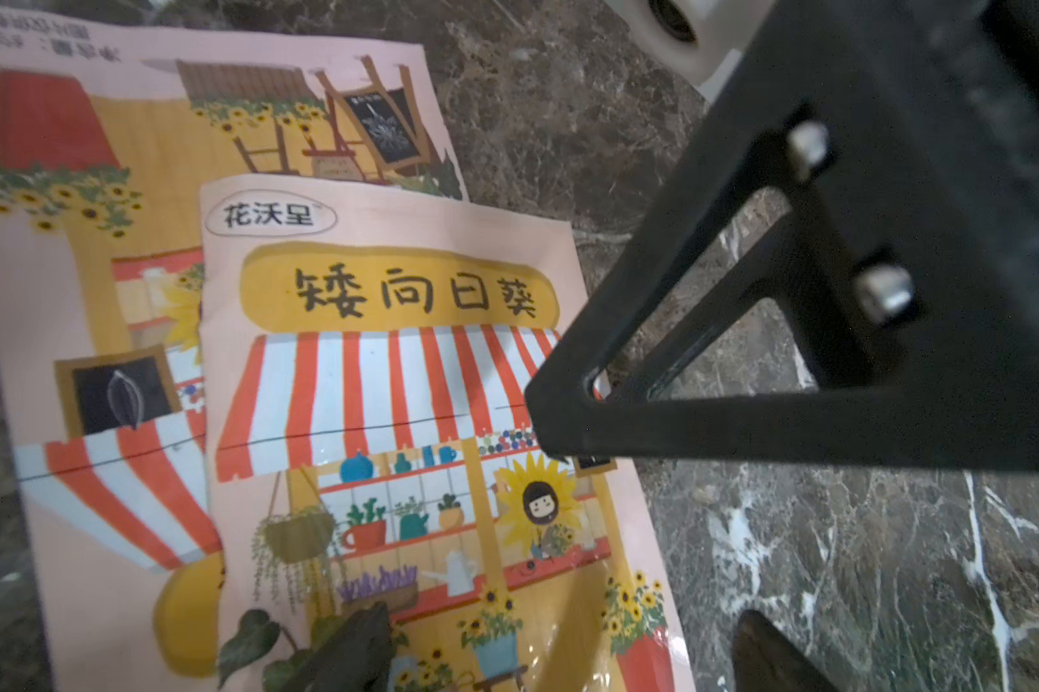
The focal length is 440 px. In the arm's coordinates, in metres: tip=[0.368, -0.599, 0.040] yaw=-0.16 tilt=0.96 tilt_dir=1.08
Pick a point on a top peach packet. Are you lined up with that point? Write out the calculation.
Top peach packet: pixel (377, 376)
Going straight down, the gripper lands at: (526, 627)
Gap right in the picture ≈ -0.044 m
Gap up in the picture ≈ 0.058 m
Picture right, in the arm's axes = (cos(yaw), sin(yaw)) = (cos(-0.16), sin(-0.16)) = (0.987, -0.159)
Picture up, in the arm's axes = (-sin(yaw), cos(yaw)) = (0.159, 0.987)
Move = gap right × picture right + gap up × picture up = -0.044 × (0.987, -0.159) + 0.058 × (0.159, 0.987) = (-0.034, 0.064) m
Goal = tip + move = (0.368, -0.599) + (-0.034, 0.064) = (0.334, -0.535) m
Distance to move = √((-0.034)² + 0.064²) = 0.072 m
Lined up (within 0.02 m)? 0.072 ≥ 0.02, so no
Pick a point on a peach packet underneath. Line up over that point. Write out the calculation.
Peach packet underneath: pixel (75, 301)
Going straight down, the gripper lands at: (526, 627)
Gap right in the picture ≈ -0.108 m
Gap up in the picture ≈ 0.064 m
Picture right, in the arm's axes = (cos(yaw), sin(yaw)) = (cos(-0.16), sin(-0.16)) = (0.987, -0.159)
Picture up, in the arm's axes = (-sin(yaw), cos(yaw)) = (0.159, 0.987)
Move = gap right × picture right + gap up × picture up = -0.108 × (0.987, -0.159) + 0.064 × (0.159, 0.987) = (-0.096, 0.080) m
Goal = tip + move = (0.368, -0.599) + (-0.096, 0.080) = (0.272, -0.519) m
Distance to move = √((-0.096)² + 0.080²) = 0.125 m
Lined up before the move (within 0.02 m)? 0.125 ≥ 0.02, so no
